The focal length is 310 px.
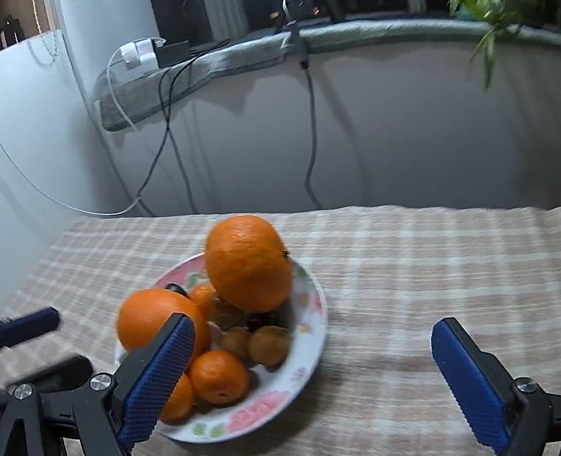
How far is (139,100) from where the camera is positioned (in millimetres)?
498

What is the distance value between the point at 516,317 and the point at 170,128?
22.82 inches

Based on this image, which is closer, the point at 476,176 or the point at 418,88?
the point at 418,88

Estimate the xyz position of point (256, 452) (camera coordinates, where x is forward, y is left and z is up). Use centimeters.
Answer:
(16.1, 1.9, -14.5)

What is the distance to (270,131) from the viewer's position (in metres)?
0.476

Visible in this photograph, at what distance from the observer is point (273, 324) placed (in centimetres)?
22.5

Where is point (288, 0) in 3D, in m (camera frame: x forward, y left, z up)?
(0.360, -0.002, 0.329)

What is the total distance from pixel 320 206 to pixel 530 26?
1.516 ft

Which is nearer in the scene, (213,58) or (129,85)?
(213,58)

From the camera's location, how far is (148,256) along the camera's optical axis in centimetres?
36.9

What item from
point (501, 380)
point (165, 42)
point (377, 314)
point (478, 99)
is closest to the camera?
point (501, 380)

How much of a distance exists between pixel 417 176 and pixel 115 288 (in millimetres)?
456

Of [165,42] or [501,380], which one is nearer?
[501,380]

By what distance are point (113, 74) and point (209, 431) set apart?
0.696 m

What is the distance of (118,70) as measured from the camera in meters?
0.551

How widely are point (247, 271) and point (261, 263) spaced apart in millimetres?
11

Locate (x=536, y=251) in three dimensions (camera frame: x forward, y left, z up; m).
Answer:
(0.220, -0.242, -0.022)

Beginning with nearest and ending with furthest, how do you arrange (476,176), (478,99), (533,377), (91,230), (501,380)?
1. (501,380)
2. (533,377)
3. (478,99)
4. (476,176)
5. (91,230)

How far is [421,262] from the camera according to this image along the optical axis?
0.256 m

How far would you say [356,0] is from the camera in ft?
2.919

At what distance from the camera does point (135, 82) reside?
484 mm

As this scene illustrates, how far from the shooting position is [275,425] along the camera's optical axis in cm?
17.5

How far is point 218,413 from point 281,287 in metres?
0.098
